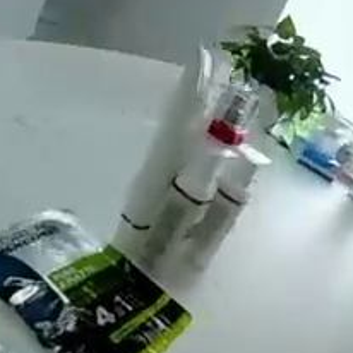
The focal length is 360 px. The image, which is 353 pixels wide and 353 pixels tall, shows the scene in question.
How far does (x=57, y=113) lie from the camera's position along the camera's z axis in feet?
1.686

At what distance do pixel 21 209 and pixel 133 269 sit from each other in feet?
0.359

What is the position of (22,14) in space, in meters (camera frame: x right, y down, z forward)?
(-1.035, -1.279, 2.354)

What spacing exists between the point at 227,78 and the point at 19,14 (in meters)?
2.623

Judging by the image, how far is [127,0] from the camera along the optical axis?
2783mm

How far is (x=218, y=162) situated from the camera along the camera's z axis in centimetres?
26.3

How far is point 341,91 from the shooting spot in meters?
2.258

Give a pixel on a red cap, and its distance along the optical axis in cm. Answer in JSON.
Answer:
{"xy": [227, 133], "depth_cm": 28.4}

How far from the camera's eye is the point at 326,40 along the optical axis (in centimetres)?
225.1

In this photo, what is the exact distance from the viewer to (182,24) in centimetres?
265.9

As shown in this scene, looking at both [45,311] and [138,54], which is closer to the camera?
[45,311]

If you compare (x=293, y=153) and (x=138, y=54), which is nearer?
(x=293, y=153)

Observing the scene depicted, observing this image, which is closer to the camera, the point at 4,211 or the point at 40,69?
the point at 4,211

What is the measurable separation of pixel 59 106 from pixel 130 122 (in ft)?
0.401

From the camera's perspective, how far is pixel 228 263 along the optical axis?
0.359 meters

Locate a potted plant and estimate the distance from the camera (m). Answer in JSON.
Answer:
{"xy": [286, 64], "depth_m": 1.053}

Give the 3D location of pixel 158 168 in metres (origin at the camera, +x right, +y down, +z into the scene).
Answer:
(-0.013, -0.006, 0.264)

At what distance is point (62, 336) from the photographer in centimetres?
19.8

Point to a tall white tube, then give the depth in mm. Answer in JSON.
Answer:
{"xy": [163, 162], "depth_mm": 262}

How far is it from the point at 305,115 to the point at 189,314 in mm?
1016
